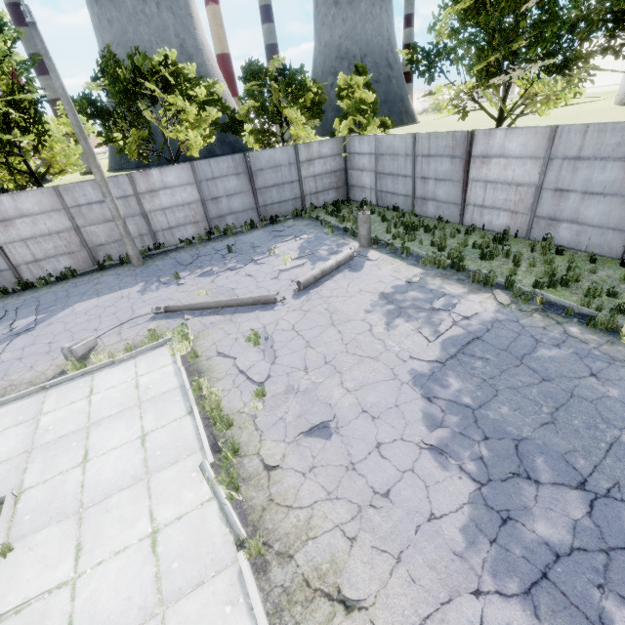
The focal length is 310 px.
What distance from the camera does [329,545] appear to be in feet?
13.6

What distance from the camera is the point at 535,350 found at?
6.80m

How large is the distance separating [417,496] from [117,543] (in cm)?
438

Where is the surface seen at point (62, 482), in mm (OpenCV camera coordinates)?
(-4335, 2961, 5430)

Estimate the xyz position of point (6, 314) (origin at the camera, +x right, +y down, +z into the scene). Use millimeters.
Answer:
(-11458, 91, 11695)

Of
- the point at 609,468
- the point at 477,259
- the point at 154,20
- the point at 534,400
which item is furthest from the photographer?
the point at 154,20

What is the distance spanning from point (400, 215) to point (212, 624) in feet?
52.2

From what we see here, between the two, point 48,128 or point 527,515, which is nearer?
point 527,515

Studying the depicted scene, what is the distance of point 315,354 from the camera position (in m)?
7.58

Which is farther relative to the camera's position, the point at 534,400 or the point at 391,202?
the point at 391,202

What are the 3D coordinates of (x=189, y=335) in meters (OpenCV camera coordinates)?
(-3.43, 0.64, 8.74)

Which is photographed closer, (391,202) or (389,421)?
(389,421)

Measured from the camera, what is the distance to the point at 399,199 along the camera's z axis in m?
16.7

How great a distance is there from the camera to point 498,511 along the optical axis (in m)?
4.26

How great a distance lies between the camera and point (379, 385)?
6473mm

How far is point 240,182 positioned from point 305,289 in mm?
9845

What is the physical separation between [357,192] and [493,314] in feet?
45.8

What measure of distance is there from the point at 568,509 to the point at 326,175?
18880mm

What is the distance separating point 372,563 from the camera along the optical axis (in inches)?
155

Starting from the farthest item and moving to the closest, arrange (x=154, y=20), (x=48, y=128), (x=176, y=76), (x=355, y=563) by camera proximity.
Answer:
(x=154, y=20) → (x=176, y=76) → (x=48, y=128) → (x=355, y=563)

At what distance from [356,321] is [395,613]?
5.93 metres

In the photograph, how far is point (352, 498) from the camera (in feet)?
15.2

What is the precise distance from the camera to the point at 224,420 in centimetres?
580
